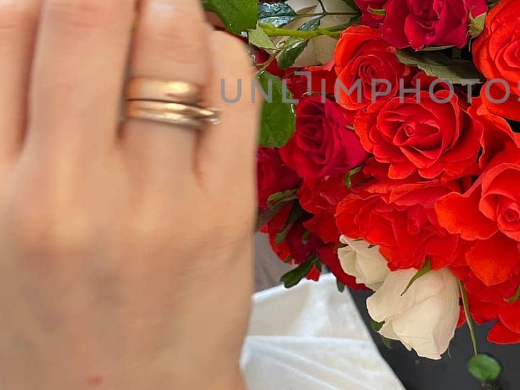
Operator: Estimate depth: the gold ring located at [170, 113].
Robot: around 18.3 cm
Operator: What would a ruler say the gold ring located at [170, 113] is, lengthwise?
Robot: around 2.0 cm
